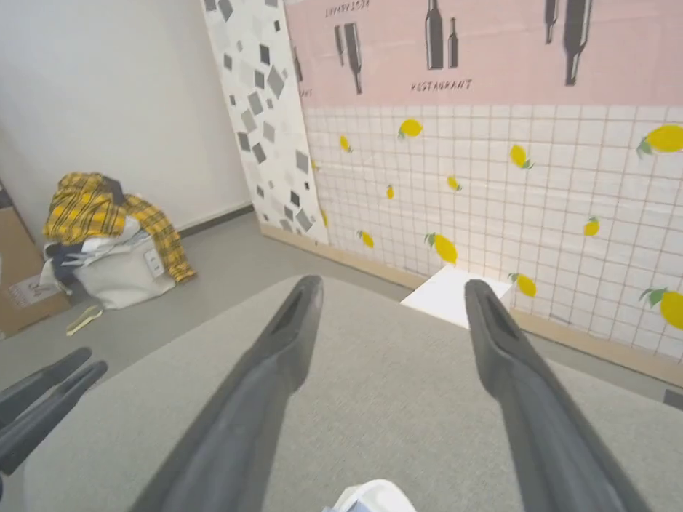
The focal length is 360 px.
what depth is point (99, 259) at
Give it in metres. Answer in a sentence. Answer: In this image, the depth of point (99, 259) is roughly 1.546 metres.
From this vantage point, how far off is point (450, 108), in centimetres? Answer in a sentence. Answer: The z-distance from the camera to point (450, 108) is 90.2 centimetres.
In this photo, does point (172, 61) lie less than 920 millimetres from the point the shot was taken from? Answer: no
